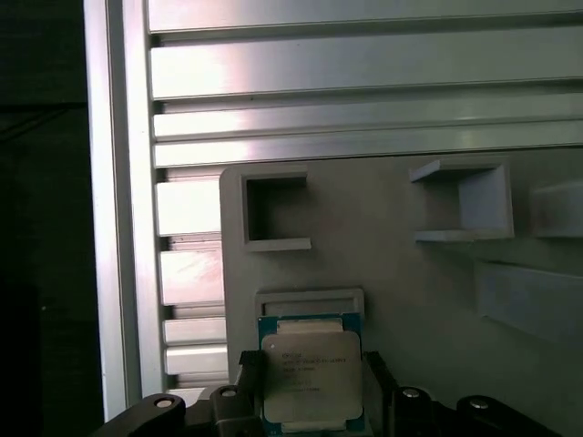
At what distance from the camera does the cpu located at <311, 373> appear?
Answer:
15.3 cm.
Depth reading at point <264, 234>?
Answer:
20.4 cm.
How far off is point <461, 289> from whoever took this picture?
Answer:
20.4 cm.
